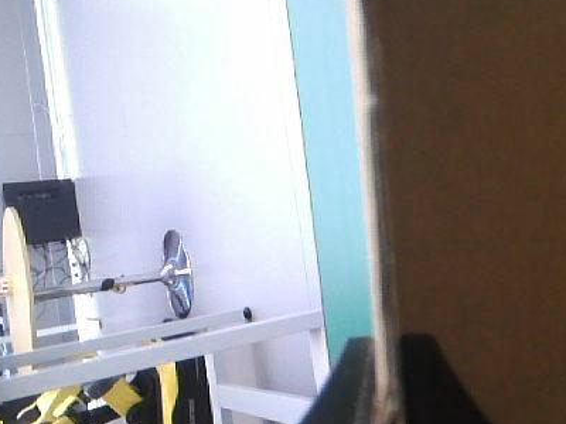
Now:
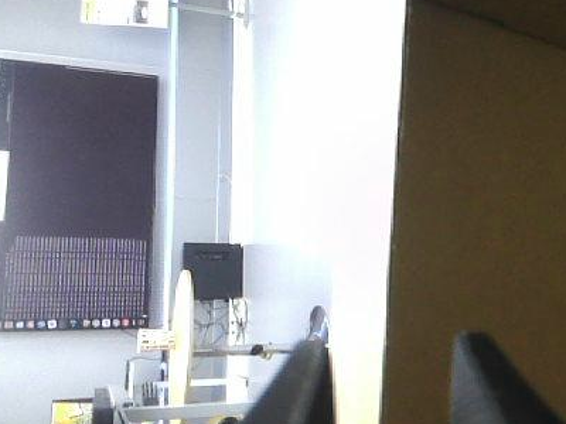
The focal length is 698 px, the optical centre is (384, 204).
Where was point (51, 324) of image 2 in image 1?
out of view
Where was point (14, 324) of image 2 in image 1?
out of view
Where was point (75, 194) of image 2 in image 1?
out of view
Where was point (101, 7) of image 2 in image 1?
out of view
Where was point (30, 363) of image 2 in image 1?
out of view
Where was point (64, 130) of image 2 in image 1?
out of view
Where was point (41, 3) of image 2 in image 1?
out of view
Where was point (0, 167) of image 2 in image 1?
out of view
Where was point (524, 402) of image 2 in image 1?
on the gripper
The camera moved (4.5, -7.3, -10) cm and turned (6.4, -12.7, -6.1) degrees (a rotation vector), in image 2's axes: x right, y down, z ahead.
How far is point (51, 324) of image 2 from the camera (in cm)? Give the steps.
Same point in image 1: out of view, so can't triangulate
Depth ≈ 438.3 cm
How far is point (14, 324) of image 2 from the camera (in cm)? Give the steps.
Same point in image 1: out of view, so can't triangulate
Depth ≈ 431.3 cm
